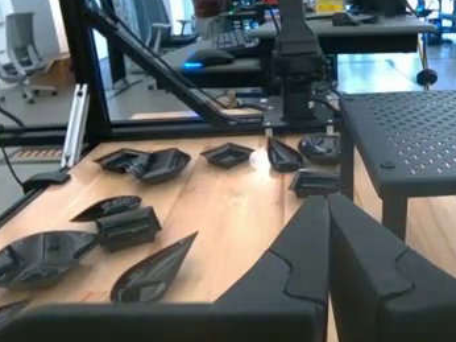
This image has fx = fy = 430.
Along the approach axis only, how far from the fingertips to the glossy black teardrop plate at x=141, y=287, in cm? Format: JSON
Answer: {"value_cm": 20.2}
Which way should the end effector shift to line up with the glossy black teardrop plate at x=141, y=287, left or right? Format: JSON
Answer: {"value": "left"}
